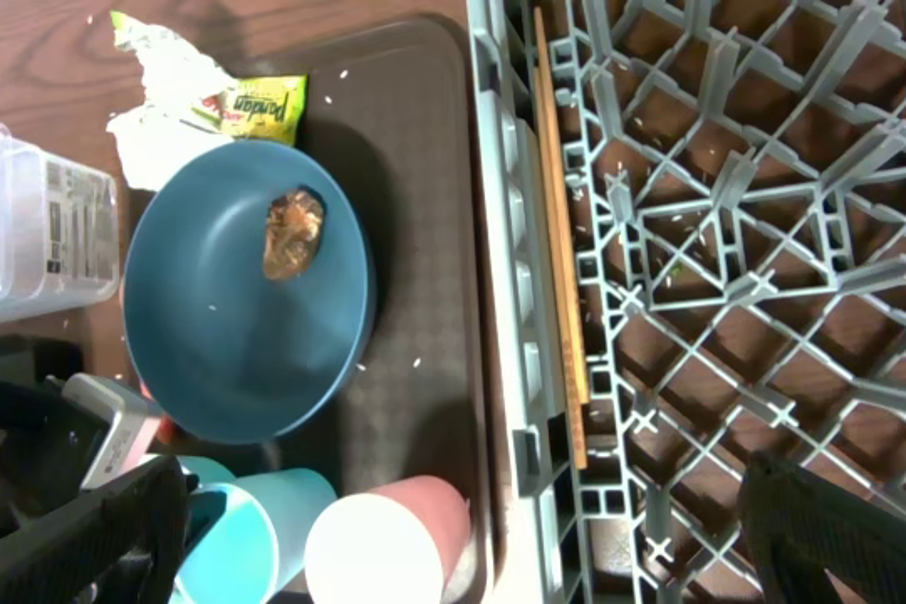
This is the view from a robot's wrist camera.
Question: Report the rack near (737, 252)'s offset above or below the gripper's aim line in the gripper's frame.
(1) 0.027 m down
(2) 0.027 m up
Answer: 1

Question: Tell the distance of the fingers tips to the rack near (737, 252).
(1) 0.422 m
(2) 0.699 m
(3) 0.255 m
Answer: 3

